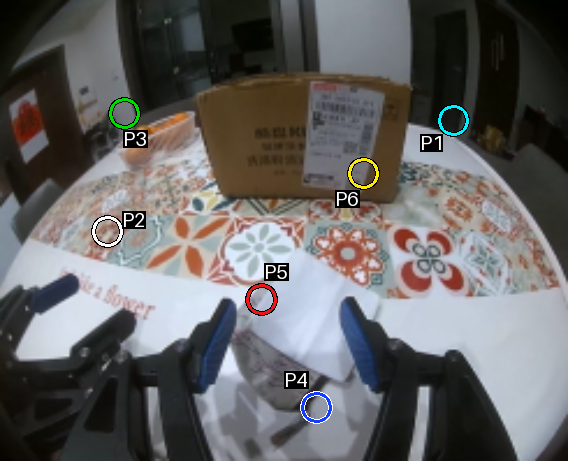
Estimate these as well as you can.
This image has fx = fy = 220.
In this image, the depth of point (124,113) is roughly 129.6 cm.
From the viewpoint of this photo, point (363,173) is 23.0 cm away.
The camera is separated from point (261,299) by 15.1 cm.
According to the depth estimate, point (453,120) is 183.5 cm from the camera.
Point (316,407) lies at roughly 11.9 cm from the camera.
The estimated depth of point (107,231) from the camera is 28.1 cm.
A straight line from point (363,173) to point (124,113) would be 219.0 cm long.
